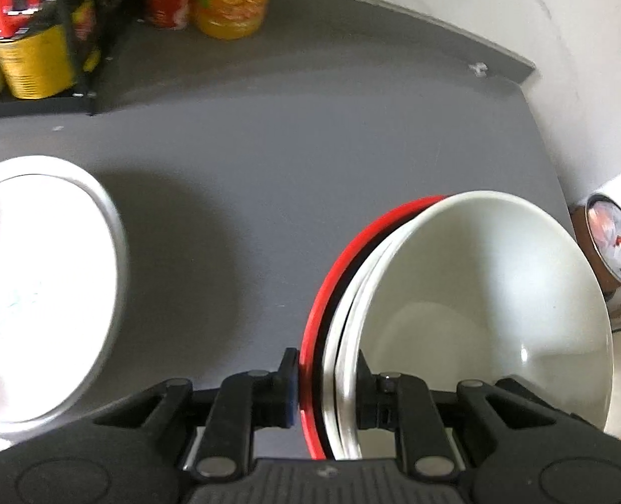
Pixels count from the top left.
- Of the two, pixel (x=53, y=90) and the wide silver-rimmed white basin at (x=14, y=285), which is closest to the camera? Return JSON.
- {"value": "wide silver-rimmed white basin at (x=14, y=285)"}
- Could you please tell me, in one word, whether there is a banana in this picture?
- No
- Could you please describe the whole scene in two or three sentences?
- A dark gripper reaches over a grey surface, with its fingers around the rims of a nested stack of round bowls, one of them edged in red. A white round item with a silvery rim is partly visible on the left. Some colourful containers and a black rack stand along the top edge, and a pale wall is at the upper right.
- What's the distance from my viewpoint to pixel (x=122, y=432) (cm)? Return JSON.
- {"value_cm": 6.5}
- From the camera, how far is the grey counter at (x=279, y=176) (cm)? Return JSON.
- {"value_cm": 31.5}
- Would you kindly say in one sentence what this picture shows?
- A black gripper is positioned at the edge of some nested round bowls on a grey surface.
- How far away from the viewer does pixel (x=491, y=412) sit (cm)? Return JSON.
- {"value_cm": 7.5}
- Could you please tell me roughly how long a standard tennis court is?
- A standard tennis court is about 23.8 metres long.
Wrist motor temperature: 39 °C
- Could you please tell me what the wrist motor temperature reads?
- 39 °C
